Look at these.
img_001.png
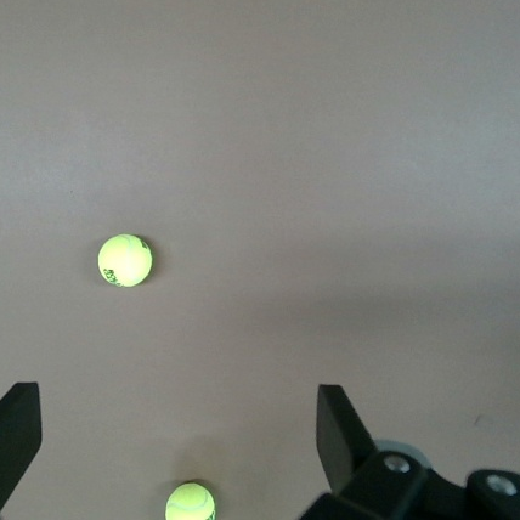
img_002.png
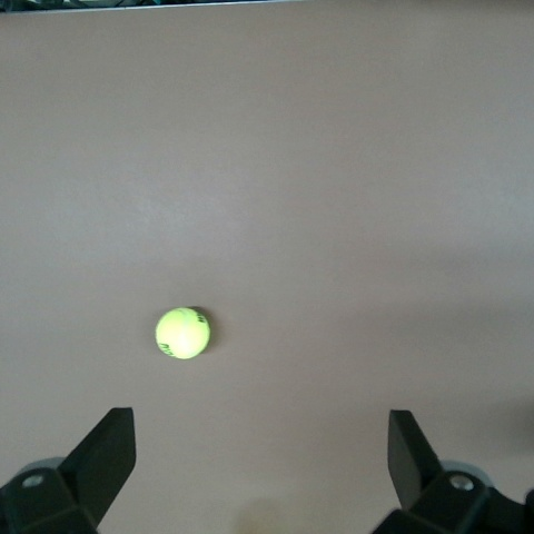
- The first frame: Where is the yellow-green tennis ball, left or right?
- Left
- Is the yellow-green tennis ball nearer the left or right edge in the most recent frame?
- Left
